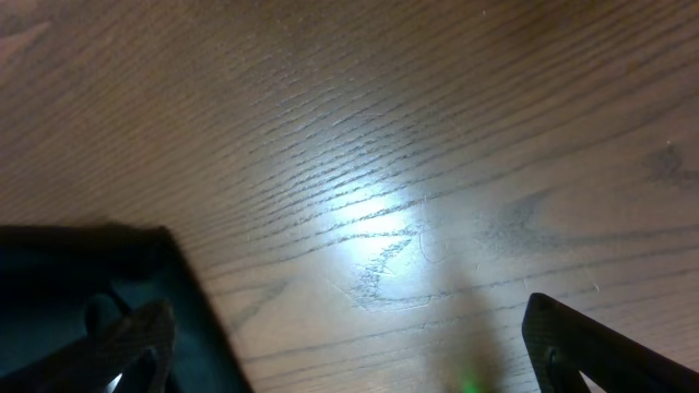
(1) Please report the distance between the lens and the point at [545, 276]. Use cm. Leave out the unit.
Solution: 20.7
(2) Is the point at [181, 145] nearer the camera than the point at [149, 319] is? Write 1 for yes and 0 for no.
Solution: 0
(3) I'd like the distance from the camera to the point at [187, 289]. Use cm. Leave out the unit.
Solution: 23.6
